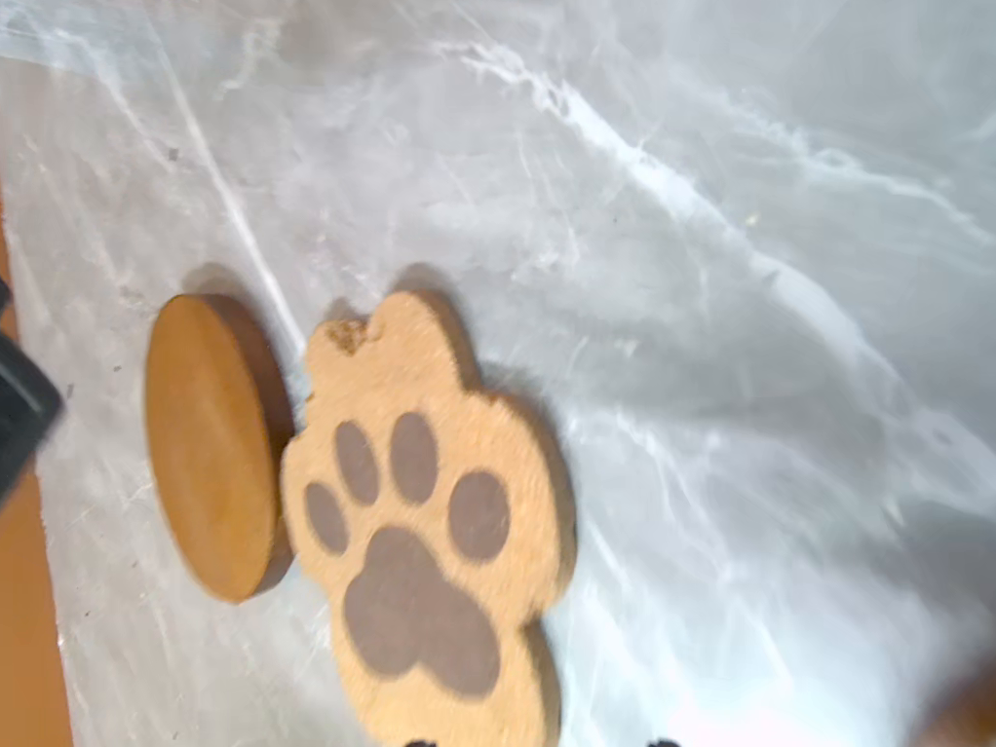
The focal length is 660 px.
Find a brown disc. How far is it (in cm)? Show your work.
Location: (219, 426)
Endpoints: (218, 295), (218, 596)
Size in pixels = 596 - 295 = 301 px
Real size ~ 10.8 cm
Depth = focal length * real size / size in pixels = 660 * 10.8 / 301 = 23.7 cm
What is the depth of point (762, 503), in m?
0.115
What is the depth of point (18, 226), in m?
0.420
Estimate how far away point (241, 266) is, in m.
0.234
